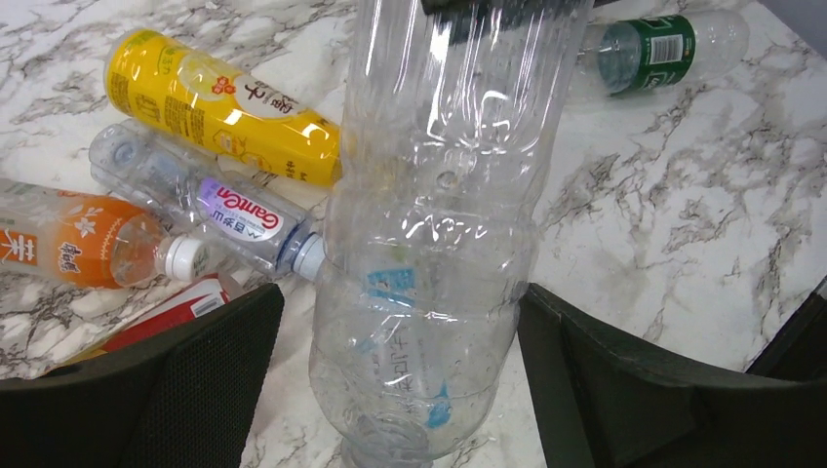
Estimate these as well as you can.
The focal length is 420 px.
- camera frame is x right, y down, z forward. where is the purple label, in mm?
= [-118, -14, 284]
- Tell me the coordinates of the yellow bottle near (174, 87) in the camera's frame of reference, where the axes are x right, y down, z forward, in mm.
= [-171, -107, 295]
